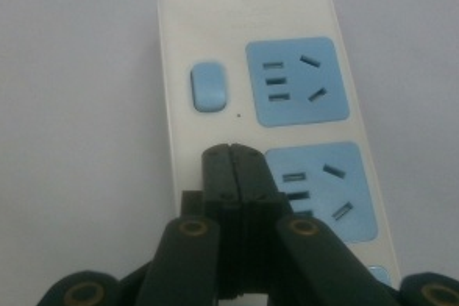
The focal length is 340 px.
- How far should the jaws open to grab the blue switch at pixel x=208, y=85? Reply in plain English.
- About 0.5 in.
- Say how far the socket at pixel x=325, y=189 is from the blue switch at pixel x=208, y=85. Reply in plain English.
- They're about 2.2 in apart.
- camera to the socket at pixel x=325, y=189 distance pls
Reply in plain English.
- It's about 4.5 in away.
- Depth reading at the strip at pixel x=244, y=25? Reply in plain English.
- Approximately 5.2 in.
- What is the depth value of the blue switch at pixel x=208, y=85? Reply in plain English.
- 4.8 in.
